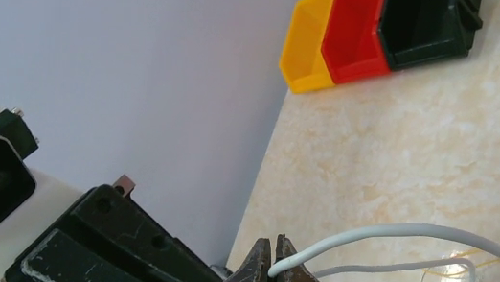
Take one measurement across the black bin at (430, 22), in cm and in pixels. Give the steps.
Actual size ≈ 12.9 cm
Edge pixels: (382, 15), (478, 15)
Size in pixels = 478 - 382 = 96 px
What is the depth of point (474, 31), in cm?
50.5
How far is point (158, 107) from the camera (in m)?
0.741
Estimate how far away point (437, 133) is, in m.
0.517
